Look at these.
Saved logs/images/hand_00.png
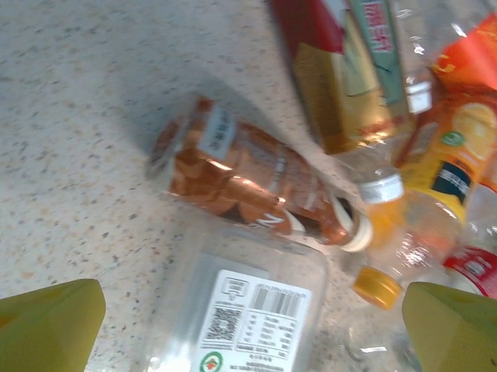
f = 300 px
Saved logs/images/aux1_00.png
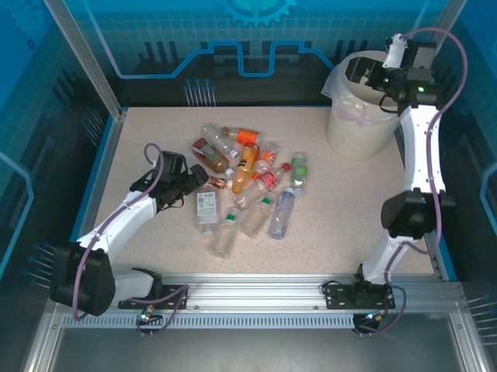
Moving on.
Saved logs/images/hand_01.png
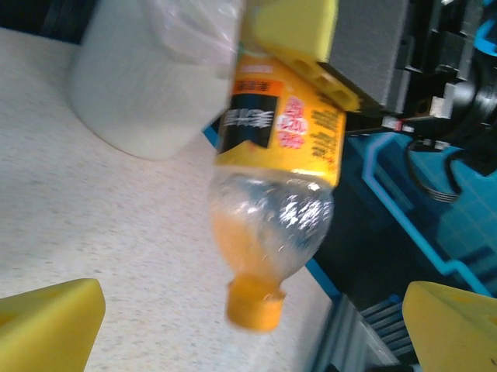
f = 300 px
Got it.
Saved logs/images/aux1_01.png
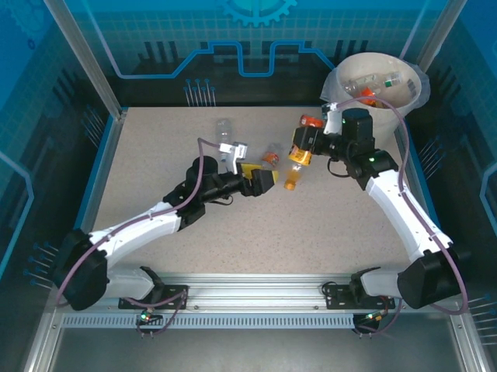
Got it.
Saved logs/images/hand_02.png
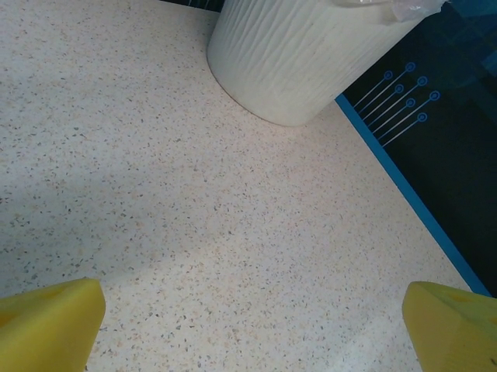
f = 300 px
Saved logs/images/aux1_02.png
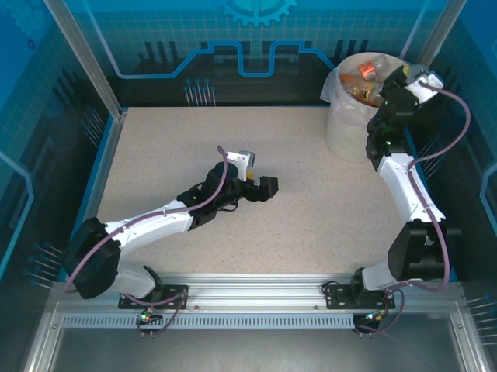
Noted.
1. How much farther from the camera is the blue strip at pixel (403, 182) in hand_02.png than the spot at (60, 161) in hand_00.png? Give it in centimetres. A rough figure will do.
43 cm
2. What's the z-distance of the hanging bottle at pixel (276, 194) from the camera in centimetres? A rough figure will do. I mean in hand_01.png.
14 cm
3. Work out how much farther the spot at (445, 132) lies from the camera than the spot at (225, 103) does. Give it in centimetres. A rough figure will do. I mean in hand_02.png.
11 cm
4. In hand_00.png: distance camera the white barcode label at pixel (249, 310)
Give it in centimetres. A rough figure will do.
16 cm
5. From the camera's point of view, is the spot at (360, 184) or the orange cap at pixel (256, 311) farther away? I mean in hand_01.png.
The spot at (360, 184)
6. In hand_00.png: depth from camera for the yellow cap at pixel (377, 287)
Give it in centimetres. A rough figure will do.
21 cm
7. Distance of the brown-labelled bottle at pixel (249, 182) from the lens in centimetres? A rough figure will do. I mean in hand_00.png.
15 cm
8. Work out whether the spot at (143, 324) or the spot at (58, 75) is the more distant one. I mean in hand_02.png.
The spot at (58, 75)
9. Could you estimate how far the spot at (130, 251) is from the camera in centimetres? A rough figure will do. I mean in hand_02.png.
27 cm
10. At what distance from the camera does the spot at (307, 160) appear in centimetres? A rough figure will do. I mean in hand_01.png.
14 cm
